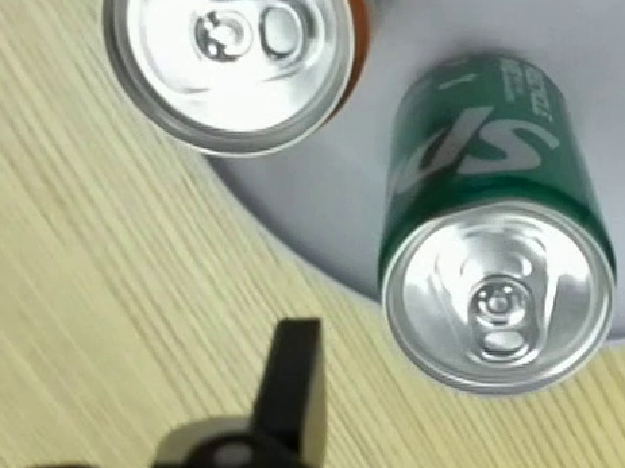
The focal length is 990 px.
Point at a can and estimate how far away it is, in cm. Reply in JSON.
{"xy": [494, 256], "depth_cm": 22.0}
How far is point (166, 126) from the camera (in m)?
0.214
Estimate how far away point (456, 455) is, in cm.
37.8
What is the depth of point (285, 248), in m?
0.324
